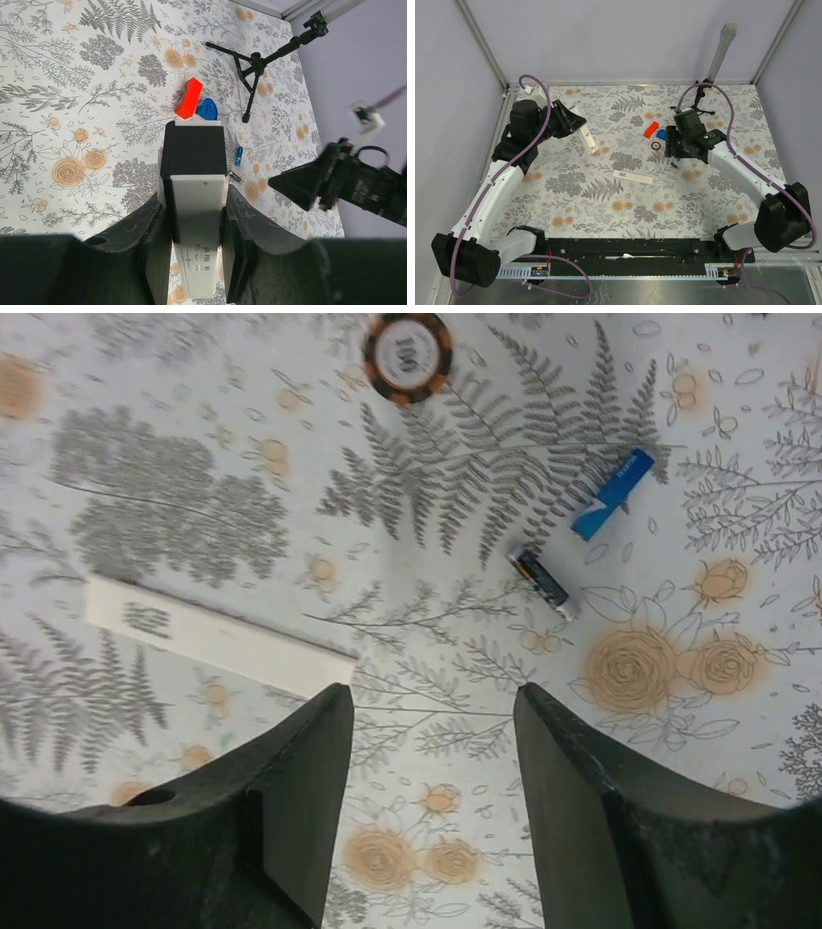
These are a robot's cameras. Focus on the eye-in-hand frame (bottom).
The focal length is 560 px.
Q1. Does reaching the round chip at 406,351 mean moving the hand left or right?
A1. left

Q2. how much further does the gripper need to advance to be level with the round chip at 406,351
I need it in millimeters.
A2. Roughly 161 mm.

